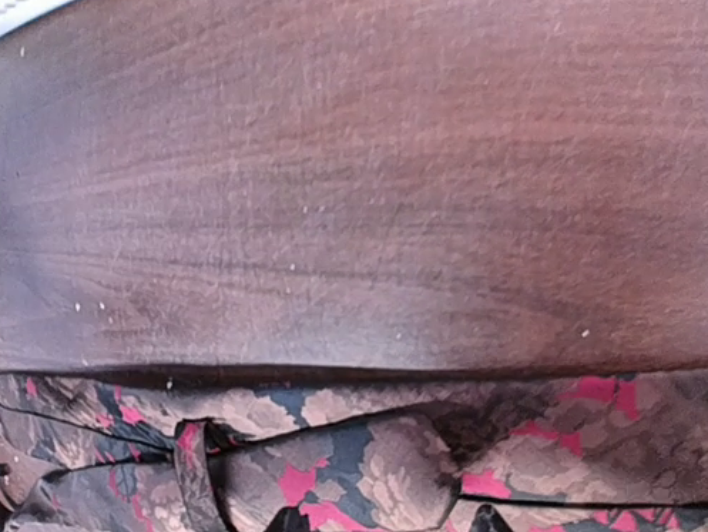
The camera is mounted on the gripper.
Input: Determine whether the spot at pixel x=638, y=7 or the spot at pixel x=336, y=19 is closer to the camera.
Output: The spot at pixel x=638, y=7, I think.
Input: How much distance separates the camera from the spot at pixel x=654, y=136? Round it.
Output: Roughly 0.09 metres.
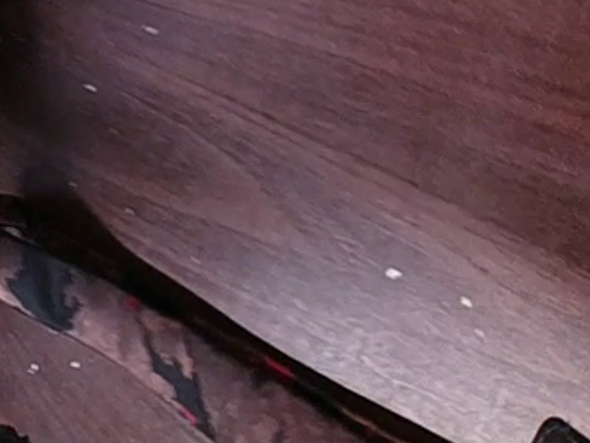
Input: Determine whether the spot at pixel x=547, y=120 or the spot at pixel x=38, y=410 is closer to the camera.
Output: The spot at pixel x=547, y=120, I think.
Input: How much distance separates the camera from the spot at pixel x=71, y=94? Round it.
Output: Roughly 0.25 metres.
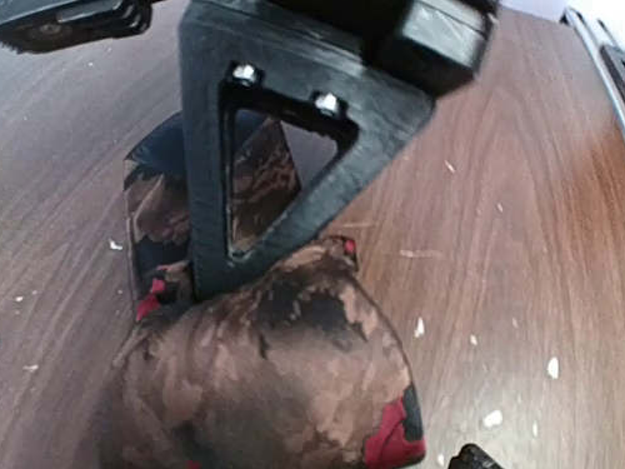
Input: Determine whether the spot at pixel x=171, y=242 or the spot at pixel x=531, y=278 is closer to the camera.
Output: The spot at pixel x=171, y=242, I think.
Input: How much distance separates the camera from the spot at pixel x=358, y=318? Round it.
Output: Roughly 0.08 metres.
